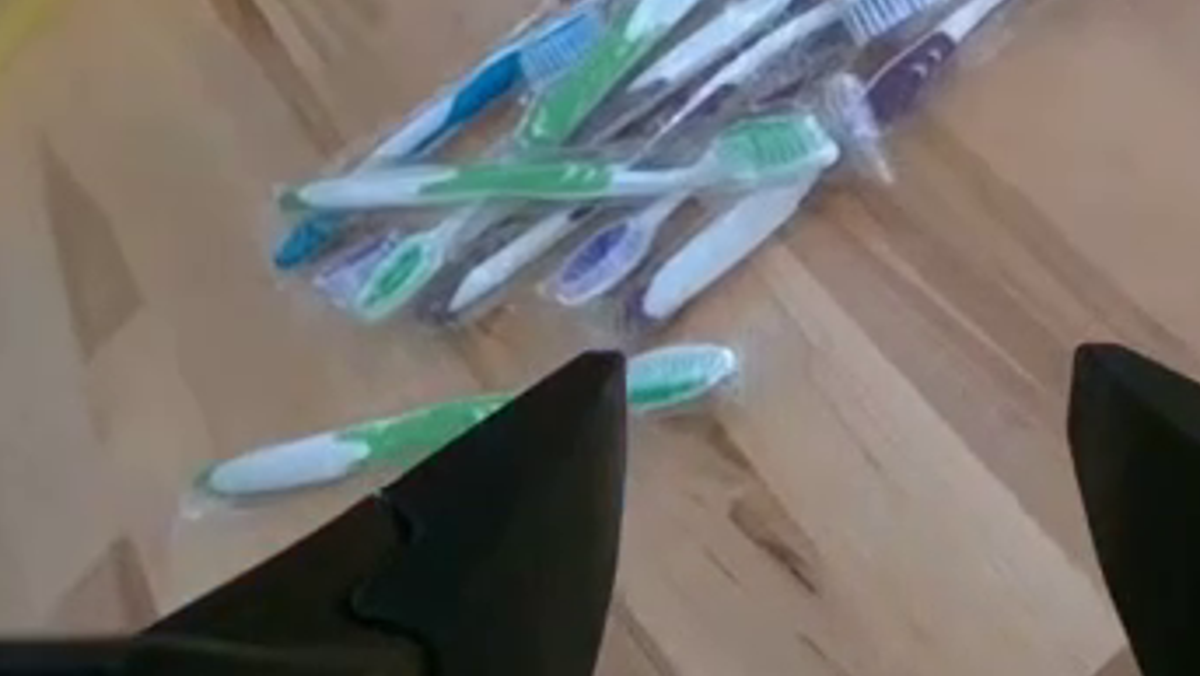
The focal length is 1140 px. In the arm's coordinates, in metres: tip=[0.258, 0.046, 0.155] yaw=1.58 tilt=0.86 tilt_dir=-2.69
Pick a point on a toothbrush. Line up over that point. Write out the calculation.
Toothbrush: at (781, 145)
Going straight down, the gripper lands at: (1144, 540)
Gap right in the picture ≈ -0.081 m
Gap up in the picture ≈ 0.105 m
Picture right, in the arm's axes = (cos(yaw), sin(yaw)) = (cos(1.58), sin(1.58)) = (-0.009, 1.000)
Picture up, in the arm's axes = (-sin(yaw), cos(yaw)) = (-1.000, -0.009)
Move = gap right × picture right + gap up × picture up = -0.081 × (-0.009, 1.000) + 0.105 × (-1.000, -0.009) = (-0.104, -0.082) m
New position = tip + move = (0.258, 0.046) + (-0.104, -0.082) = (0.154, -0.036) m
Distance to move = √((-0.104)² + (-0.082)²) = 0.132 m
Lined up already (within 0.02 m)? 0.132 ≥ 0.02, so no
